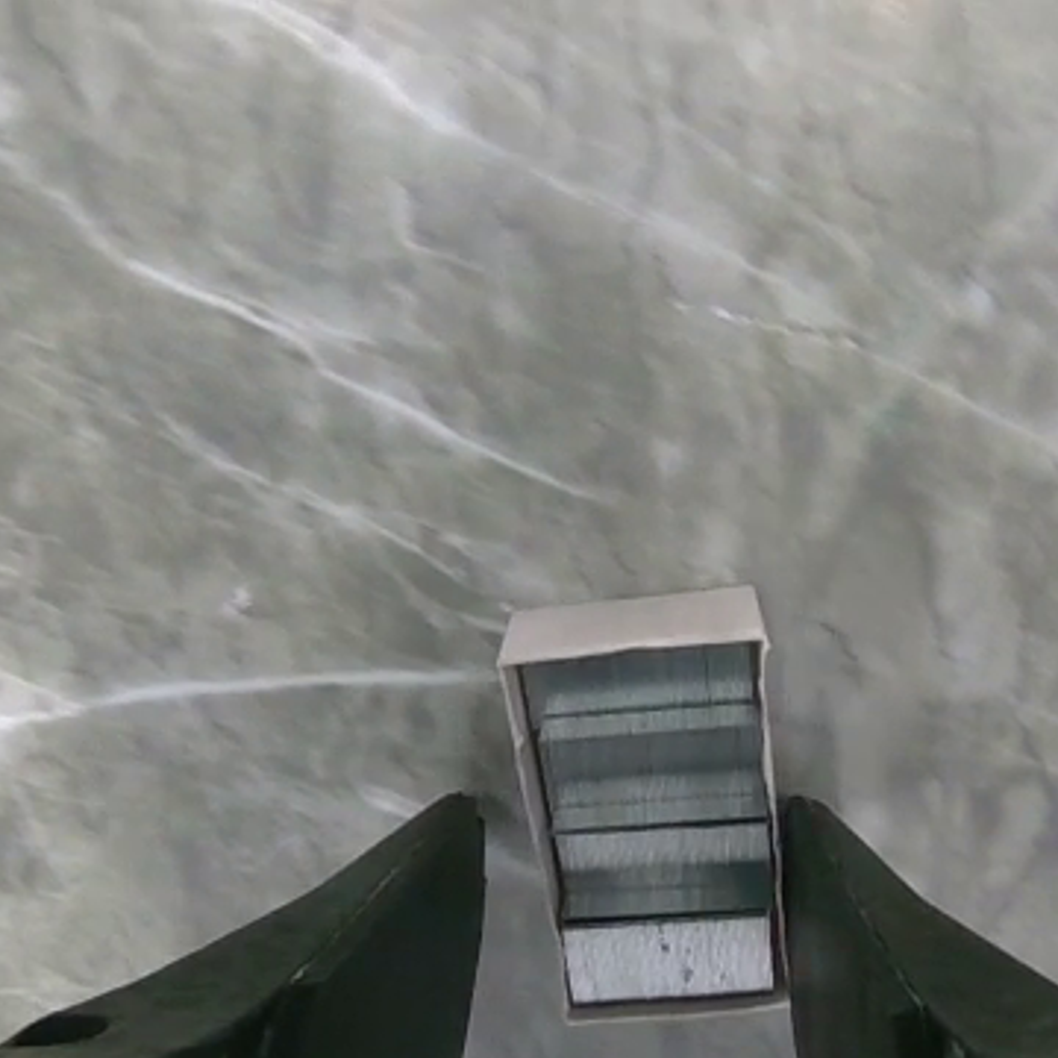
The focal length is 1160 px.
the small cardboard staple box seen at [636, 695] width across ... 3.1 cm
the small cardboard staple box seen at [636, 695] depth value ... 13.7 cm
